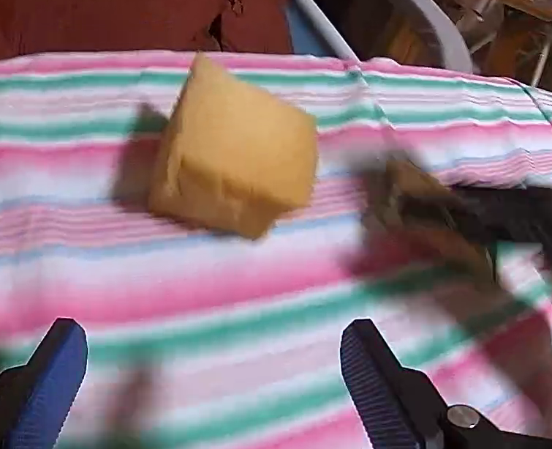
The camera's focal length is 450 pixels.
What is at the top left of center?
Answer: A tan, block-shaped object
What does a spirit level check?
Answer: It checks whether a surface is level or plumb.
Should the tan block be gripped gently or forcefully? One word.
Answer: Gently
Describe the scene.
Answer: A tan, block-like object rests on a striped cloth in pink, white, green and blue. Two dark gripper fingers reach in from the bottom corners, and a blurry dark object with a tan part is at the right. Parts of what may be furniture are visible in the background.
Which one is deeper in the image, the spot at pixel x=507, y=311 or the point at pixel x=234, y=161?
Answer: The spot at pixel x=507, y=311.
